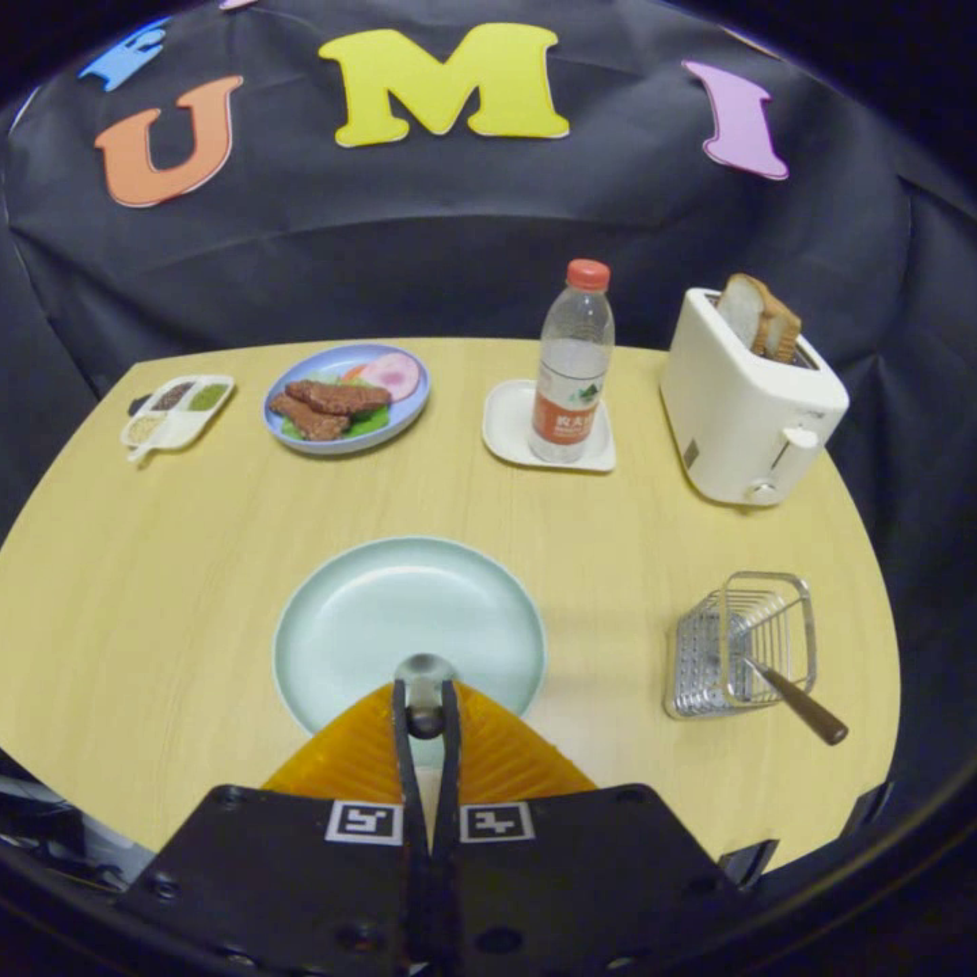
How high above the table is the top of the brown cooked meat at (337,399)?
Its top is 36 millimeters up.
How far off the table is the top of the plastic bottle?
It reaches 224 millimeters.
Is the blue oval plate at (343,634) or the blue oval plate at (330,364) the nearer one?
That's the blue oval plate at (343,634).
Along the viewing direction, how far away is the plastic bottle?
The camera is 304 millimeters from the plastic bottle.
